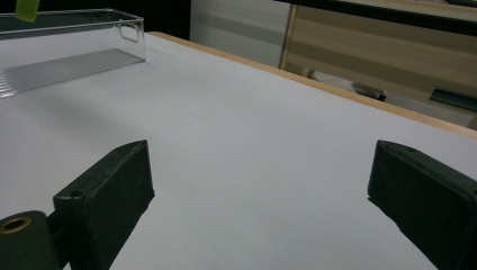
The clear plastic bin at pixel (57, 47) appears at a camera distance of 32.7 cm.
